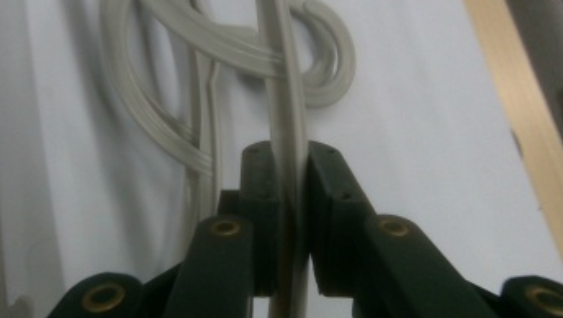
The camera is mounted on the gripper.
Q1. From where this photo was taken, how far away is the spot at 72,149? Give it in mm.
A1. Around 154 mm.

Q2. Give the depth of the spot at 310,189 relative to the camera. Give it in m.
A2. The camera is 0.091 m from the spot at 310,189.

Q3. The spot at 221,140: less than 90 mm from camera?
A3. No.

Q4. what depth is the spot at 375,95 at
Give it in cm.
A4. The camera is 24.0 cm from the spot at 375,95.

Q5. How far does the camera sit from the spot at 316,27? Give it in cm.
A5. 22.5 cm, roughly.

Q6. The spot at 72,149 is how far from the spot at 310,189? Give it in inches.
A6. About 4.7 in apart.

